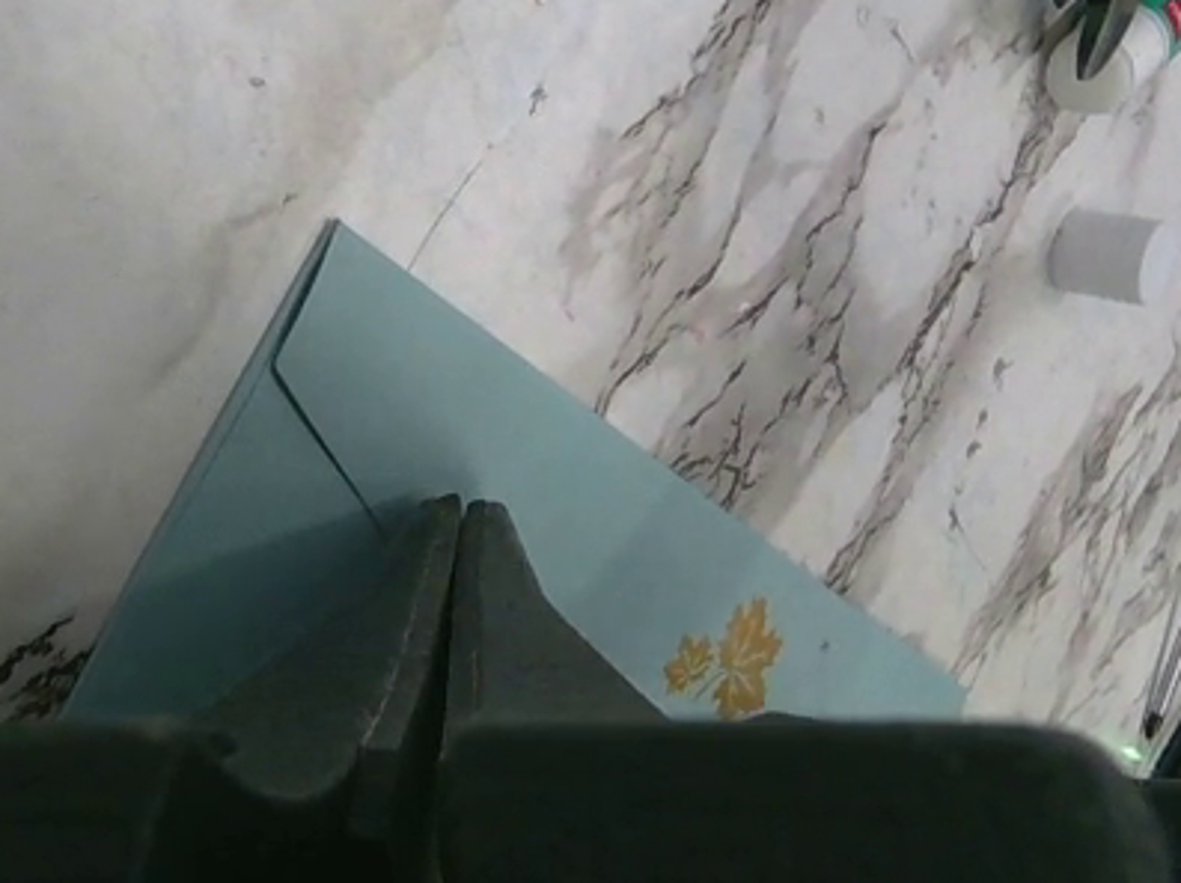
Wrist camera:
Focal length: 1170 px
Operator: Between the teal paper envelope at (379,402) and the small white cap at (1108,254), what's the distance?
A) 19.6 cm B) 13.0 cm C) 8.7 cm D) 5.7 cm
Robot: A
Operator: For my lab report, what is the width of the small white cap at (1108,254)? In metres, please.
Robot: 0.019 m
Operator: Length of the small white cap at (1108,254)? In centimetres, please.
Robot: 2.8 cm
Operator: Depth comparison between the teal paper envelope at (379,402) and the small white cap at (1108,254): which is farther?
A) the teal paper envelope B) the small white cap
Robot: B
